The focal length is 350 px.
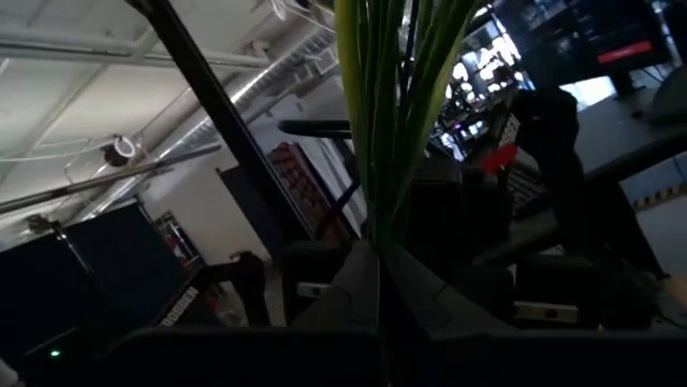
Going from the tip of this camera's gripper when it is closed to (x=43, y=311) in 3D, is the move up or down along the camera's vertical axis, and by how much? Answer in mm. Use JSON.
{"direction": "down", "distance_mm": 546}

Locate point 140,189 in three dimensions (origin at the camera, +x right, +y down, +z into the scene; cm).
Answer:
(-291.4, -8.5, 489.8)

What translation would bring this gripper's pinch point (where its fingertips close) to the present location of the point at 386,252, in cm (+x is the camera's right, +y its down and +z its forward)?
(0.1, -0.3, -1.4)

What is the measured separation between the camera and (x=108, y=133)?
14.212 feet

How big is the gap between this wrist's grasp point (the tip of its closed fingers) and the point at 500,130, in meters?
0.361

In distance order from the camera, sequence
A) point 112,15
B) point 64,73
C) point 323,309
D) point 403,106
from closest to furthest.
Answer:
point 323,309
point 403,106
point 112,15
point 64,73

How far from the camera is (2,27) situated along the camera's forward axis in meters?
2.077

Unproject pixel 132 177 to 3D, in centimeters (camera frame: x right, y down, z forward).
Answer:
(-288.2, -24.0, 467.1)

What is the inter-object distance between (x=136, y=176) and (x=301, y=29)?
9.733ft

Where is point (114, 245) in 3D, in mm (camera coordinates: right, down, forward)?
(-1404, 302, 2093)

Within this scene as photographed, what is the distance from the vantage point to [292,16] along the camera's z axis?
4380mm

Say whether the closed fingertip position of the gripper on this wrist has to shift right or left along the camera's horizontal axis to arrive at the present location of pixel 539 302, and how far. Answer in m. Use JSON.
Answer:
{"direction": "right", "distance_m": 0.098}

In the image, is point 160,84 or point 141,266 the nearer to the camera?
point 141,266

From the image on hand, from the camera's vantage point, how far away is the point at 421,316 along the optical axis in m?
0.064

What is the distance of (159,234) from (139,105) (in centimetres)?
254.7

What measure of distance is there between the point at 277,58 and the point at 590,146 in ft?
14.159

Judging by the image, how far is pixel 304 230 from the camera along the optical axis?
1.815ft

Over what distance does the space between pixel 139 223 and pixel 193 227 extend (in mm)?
2738

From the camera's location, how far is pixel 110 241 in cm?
207.9

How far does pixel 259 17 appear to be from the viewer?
3.912 meters

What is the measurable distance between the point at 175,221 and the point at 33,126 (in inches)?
77.64

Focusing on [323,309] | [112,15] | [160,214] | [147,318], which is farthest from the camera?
[160,214]

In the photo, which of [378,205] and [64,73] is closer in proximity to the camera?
[378,205]

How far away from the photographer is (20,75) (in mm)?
2677

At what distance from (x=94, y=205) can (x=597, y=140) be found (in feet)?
17.501

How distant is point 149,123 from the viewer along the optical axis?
15.735 feet

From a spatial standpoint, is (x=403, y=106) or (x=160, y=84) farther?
(x=160, y=84)
